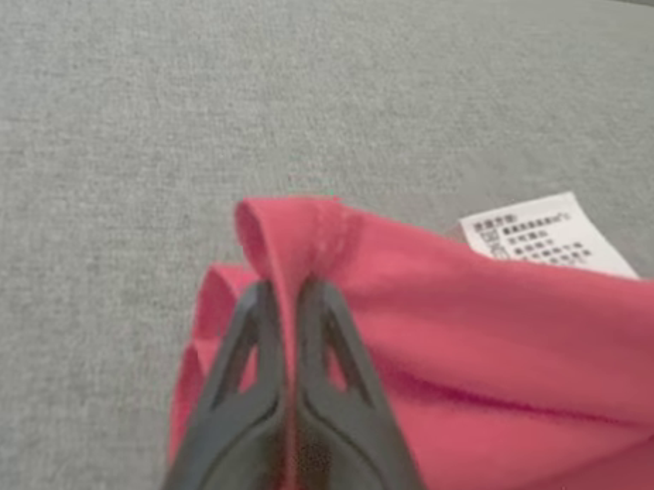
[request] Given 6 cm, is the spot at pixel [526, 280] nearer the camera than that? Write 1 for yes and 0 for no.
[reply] 0
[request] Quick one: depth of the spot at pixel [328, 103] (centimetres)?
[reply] About 21.7 cm
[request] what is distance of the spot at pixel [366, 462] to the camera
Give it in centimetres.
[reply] About 7.2 cm
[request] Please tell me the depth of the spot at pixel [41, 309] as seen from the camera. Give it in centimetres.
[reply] About 14.2 cm
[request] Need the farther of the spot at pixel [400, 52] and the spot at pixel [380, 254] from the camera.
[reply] The spot at pixel [400, 52]
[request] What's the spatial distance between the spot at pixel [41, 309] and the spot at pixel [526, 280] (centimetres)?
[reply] About 9.7 cm
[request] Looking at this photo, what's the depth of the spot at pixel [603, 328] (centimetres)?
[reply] About 12.7 cm
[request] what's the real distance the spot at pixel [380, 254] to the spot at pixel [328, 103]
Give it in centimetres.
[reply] About 11.0 cm
